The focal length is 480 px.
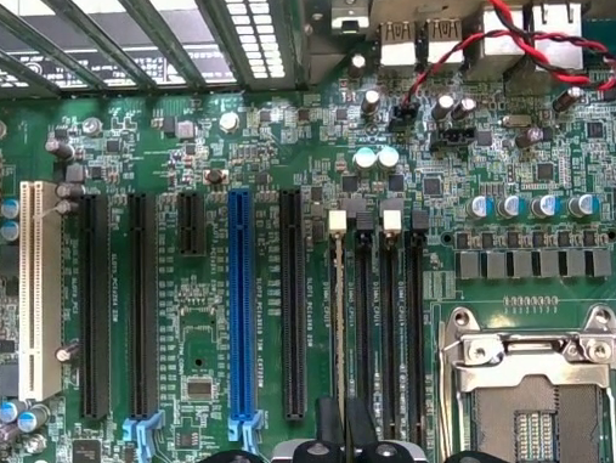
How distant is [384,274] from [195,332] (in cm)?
8.2

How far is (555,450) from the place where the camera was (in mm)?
189

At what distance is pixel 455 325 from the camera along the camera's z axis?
0.637 ft

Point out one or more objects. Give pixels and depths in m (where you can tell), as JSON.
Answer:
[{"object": "ram", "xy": [339, 314]}, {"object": "open CPU socket", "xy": [533, 411], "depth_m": 0.190}]

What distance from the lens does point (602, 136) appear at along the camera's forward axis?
0.196 meters

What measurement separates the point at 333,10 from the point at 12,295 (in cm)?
17.4

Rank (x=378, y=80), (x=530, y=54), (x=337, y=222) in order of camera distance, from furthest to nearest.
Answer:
(x=378, y=80) > (x=337, y=222) > (x=530, y=54)

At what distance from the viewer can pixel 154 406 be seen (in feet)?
0.643

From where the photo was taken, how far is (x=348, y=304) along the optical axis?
0.640ft

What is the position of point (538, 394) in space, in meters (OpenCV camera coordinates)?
(0.092, 0.065, 0.190)

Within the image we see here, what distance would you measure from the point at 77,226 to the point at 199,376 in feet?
0.266

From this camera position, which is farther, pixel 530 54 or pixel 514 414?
pixel 514 414

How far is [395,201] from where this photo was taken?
19.7 cm

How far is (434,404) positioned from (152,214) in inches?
5.49

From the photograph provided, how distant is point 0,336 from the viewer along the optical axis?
0.653 ft

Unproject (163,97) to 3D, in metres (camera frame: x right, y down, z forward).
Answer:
(-0.062, -0.057, 0.203)

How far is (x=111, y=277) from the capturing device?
200mm
